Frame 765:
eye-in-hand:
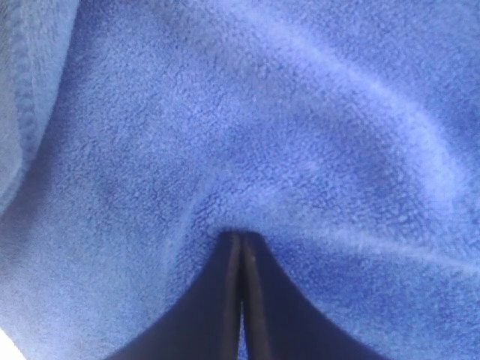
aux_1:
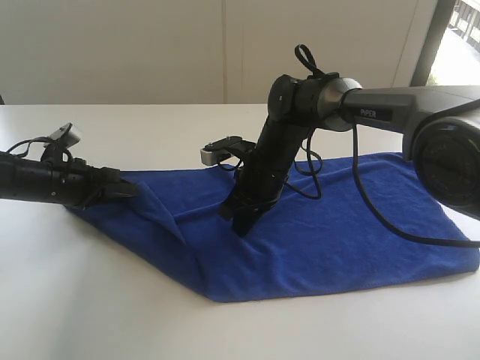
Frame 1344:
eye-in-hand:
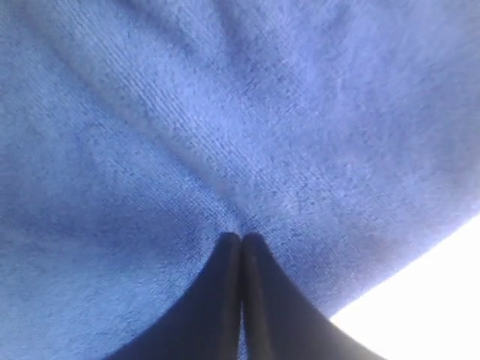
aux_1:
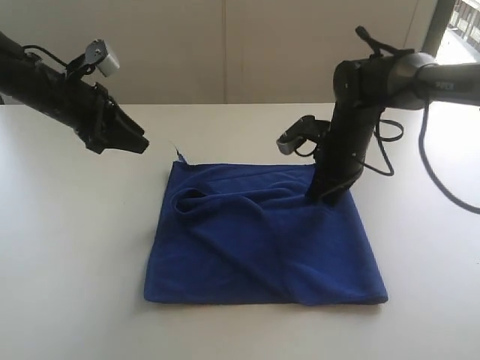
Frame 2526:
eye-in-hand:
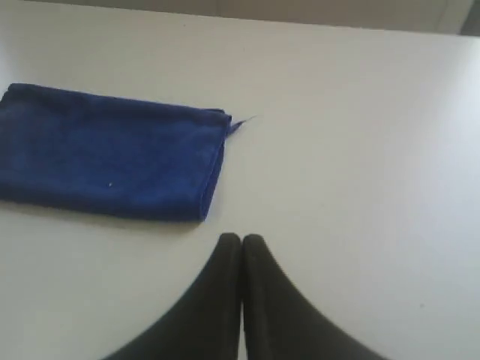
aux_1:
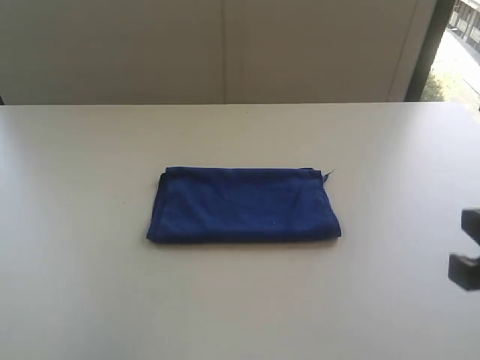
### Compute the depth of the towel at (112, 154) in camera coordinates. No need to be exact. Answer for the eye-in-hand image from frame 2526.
16 in

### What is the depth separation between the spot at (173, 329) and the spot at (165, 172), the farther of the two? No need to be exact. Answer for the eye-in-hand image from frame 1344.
2 in

